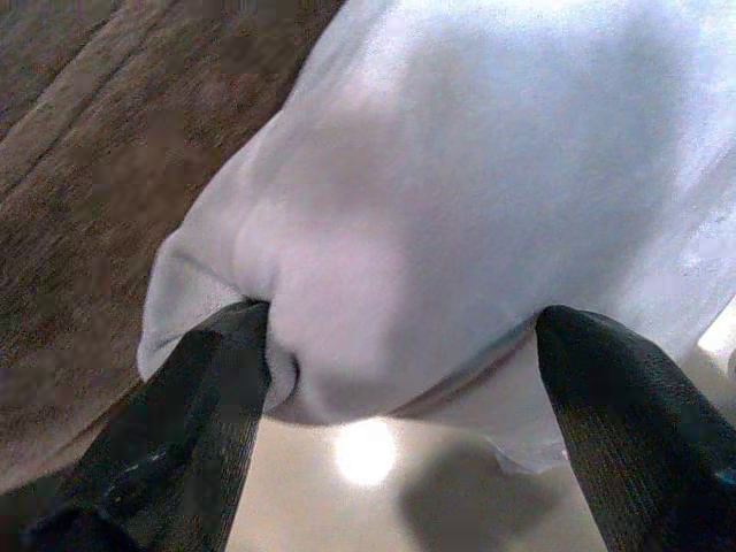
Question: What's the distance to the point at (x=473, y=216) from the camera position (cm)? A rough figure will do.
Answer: 8cm

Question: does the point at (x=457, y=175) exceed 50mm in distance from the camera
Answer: Yes

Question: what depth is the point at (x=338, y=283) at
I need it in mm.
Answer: 84mm

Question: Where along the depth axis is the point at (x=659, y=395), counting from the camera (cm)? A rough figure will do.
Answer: 7cm

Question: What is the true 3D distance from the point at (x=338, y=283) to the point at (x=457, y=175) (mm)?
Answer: 28mm

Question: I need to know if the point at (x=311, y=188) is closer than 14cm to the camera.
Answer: Yes

